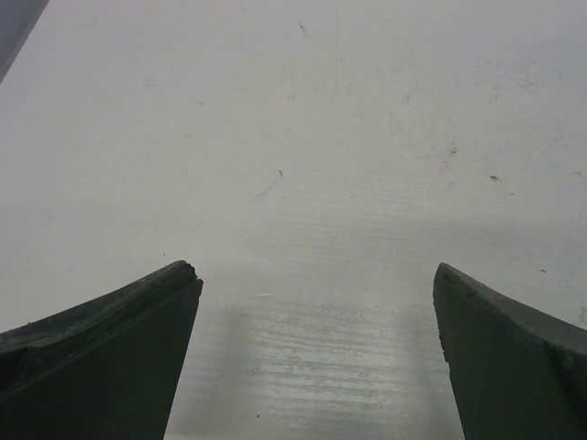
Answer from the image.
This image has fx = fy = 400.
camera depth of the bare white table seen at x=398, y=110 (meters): 0.232
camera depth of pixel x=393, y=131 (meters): 0.226
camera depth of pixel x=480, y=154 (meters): 0.212
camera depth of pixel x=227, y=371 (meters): 0.175
